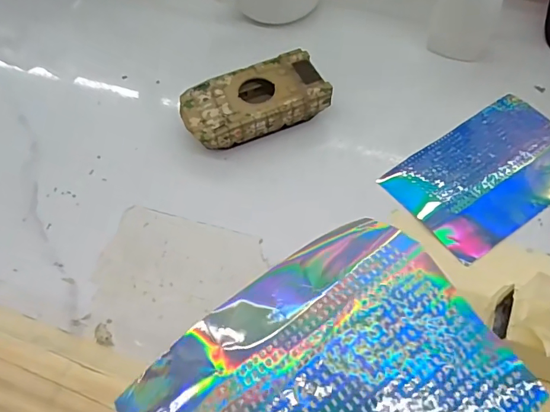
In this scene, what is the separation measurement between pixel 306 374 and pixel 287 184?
15.5 centimetres

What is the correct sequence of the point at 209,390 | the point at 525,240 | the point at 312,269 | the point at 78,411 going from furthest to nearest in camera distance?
1. the point at 525,240
2. the point at 78,411
3. the point at 312,269
4. the point at 209,390

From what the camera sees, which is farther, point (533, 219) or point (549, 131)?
point (549, 131)

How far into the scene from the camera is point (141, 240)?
271 millimetres

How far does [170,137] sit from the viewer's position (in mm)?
316

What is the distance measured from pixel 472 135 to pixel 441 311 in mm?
180

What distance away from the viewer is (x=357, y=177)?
291 mm

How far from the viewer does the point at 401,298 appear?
0.532 ft

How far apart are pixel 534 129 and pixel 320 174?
0.481 ft

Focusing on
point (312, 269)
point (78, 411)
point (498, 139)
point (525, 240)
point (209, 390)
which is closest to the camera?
point (209, 390)

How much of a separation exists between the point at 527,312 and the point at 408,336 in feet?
0.26

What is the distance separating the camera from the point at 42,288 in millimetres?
257

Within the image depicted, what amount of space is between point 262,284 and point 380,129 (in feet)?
0.57

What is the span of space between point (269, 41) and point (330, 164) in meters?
0.14

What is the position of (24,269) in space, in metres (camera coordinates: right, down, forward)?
(-0.149, 0.038, 0.264)

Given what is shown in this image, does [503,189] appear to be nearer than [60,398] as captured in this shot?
No

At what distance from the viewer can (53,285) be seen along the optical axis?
0.844 feet

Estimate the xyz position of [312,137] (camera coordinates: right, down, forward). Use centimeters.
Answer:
(2.5, -4.8, 30.9)

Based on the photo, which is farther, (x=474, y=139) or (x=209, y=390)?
(x=474, y=139)

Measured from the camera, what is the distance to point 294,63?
1.027 feet

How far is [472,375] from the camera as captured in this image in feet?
0.50

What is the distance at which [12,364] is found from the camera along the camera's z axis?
0.23m

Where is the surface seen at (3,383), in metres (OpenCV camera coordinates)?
(-0.137, 0.090, 0.224)
